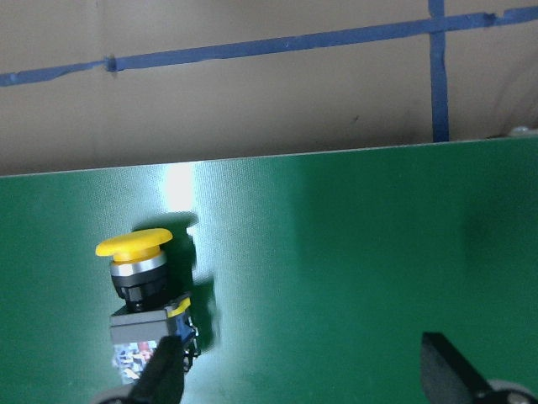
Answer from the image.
Tell me whether the yellow button located at (138, 291) is left or right of the end effector.
Answer:
Left.
Estimate the vertical offset, in the gripper's frame, from the end-effector axis to the yellow button located at (138, 291).
Answer:
0.004m up.
